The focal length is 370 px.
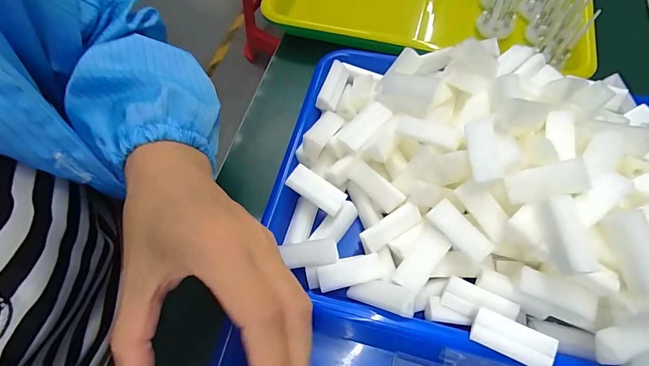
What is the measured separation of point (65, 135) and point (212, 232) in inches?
3.81

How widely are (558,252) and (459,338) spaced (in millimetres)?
81

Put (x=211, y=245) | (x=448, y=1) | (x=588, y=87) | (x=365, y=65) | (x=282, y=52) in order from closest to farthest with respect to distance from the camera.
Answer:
(x=211, y=245) < (x=588, y=87) < (x=365, y=65) < (x=282, y=52) < (x=448, y=1)

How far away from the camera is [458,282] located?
0.250 m

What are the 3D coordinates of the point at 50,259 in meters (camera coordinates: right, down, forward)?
(-0.150, 0.042, 0.202)

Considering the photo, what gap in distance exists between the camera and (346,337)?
262 mm

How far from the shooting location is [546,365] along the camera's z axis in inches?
8.54

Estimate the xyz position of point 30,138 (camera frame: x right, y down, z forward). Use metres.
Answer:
(-0.146, -0.022, 0.183)

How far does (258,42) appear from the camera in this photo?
1.210 m

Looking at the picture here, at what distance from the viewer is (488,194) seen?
254 mm

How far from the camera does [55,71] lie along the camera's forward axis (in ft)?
0.832

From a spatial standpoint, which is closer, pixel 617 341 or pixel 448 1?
pixel 617 341

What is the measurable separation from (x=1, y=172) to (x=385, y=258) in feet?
0.751

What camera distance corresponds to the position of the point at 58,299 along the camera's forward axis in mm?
212

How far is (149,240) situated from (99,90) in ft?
0.422

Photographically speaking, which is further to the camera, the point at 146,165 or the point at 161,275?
the point at 146,165

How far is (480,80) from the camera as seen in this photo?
0.292m

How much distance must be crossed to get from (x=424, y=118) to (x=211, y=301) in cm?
19.4

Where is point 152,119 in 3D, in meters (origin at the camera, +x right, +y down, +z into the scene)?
(-0.109, -0.041, 0.235)

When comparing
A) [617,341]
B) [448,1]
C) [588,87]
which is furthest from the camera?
[448,1]

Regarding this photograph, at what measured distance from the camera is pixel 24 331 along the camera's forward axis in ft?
0.630

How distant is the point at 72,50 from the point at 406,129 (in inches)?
9.41

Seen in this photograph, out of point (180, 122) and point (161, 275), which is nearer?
point (161, 275)
